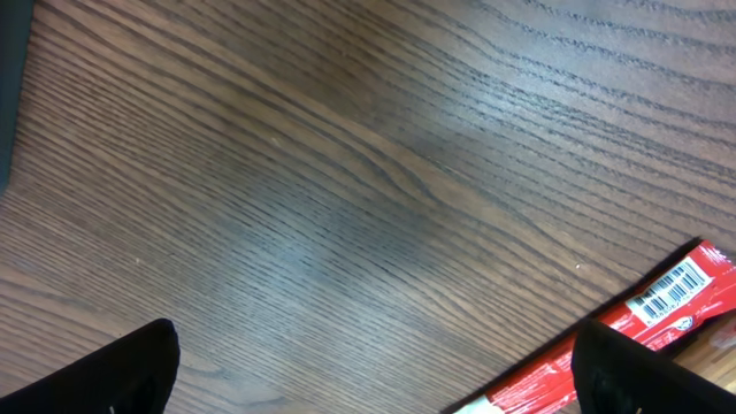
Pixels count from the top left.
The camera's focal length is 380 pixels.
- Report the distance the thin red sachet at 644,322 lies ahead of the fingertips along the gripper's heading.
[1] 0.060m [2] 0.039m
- 1
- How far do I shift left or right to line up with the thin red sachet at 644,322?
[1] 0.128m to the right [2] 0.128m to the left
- 1
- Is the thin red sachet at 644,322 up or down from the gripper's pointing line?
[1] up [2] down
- 2
